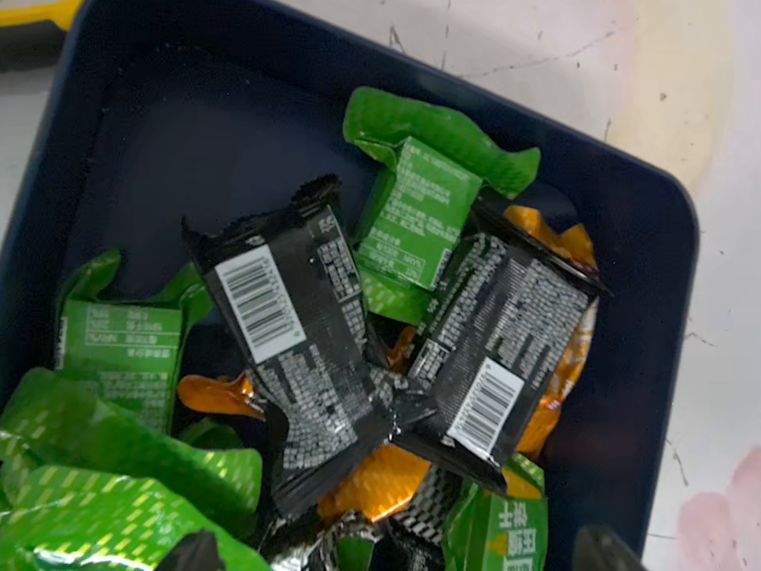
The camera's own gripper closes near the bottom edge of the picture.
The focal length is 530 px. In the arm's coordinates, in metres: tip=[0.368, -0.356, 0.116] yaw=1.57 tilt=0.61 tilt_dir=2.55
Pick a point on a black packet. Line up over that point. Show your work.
Black packet: at (509, 302)
Where the gripper would land: (324, 460)
Error right in the picture ≈ 0.062 m
Error up in the picture ≈ 0.040 m
Picture right, in the arm's axes = (cos(yaw), sin(yaw)) = (cos(1.57), sin(1.57)) = (0.001, 1.000)
Picture up, in the arm's axes = (-sin(yaw), cos(yaw)) = (-1.000, 0.001)
Move = error right * picture right + error up * picture up = 0.062 * (0.001, 1.000) + 0.040 * (-1.000, 0.001) = (-0.040, 0.062) m
New position = tip + move = (0.368, -0.356) + (-0.040, 0.062) = (0.328, -0.294) m
Length of the move = sqrt((-0.040)^2 + 0.062^2) = 0.074 m
Lined up before the move (within 0.02 m)? 0.074 >= 0.02, so no
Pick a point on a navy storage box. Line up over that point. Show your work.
Navy storage box: at (195, 108)
Where the gripper would land: (324, 460)
Error right in the picture ≈ -0.034 m
Error up in the picture ≈ 0.099 m
Picture right, in the arm's axes = (cos(yaw), sin(yaw)) = (cos(1.57), sin(1.57)) = (0.001, 1.000)
Picture up, in the arm's axes = (-sin(yaw), cos(yaw)) = (-1.000, 0.001)
Move = error right * picture right + error up * picture up = -0.034 * (0.001, 1.000) + 0.099 * (-1.000, 0.001) = (-0.099, -0.034) m
New position = tip + move = (0.368, -0.356) + (-0.099, -0.034) = (0.269, -0.390) m
Length of the move = sqrt((-0.099)^2 + (-0.034)^2) = 0.105 m
Lined up before the move (within 0.02 m)? 0.105 >= 0.02, so no
